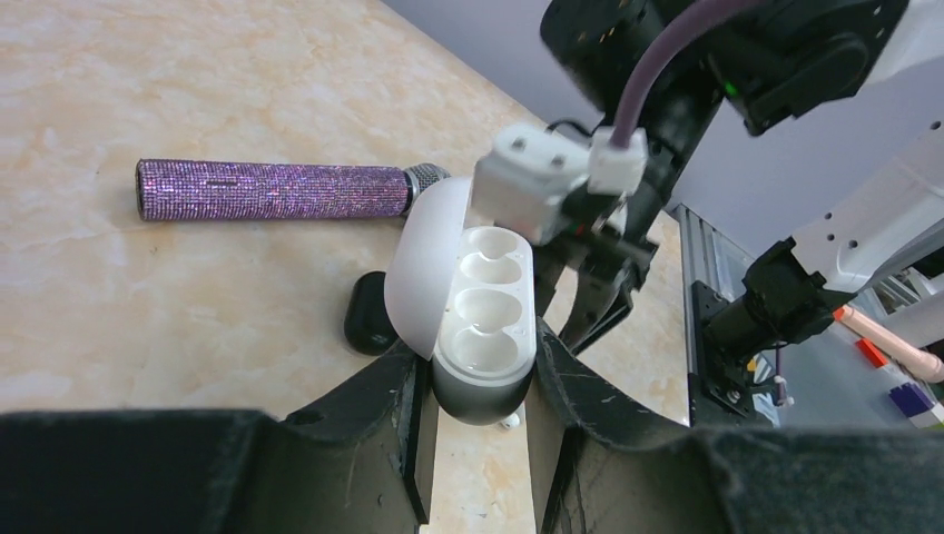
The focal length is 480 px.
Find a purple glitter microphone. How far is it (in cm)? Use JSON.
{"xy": [273, 189], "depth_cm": 33.0}
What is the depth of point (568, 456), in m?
0.08
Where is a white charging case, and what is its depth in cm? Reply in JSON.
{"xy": [481, 334], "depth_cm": 11.1}
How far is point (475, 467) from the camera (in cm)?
31.5
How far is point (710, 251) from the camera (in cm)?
75.2
